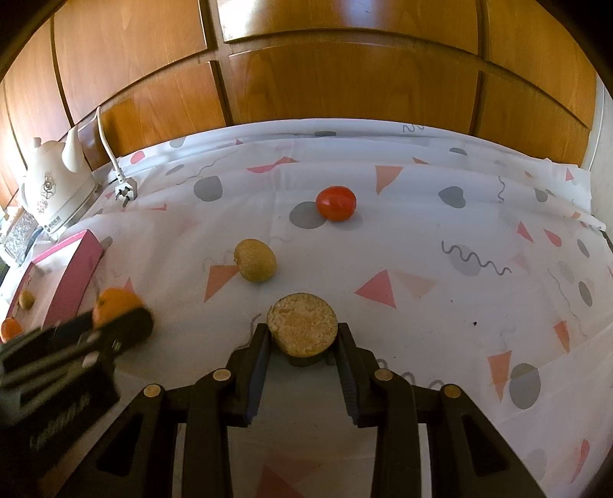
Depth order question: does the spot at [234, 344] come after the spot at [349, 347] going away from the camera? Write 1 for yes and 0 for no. 1
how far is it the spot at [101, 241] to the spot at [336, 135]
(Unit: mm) 326 millimeters
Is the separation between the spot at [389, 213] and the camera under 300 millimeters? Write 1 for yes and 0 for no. 1
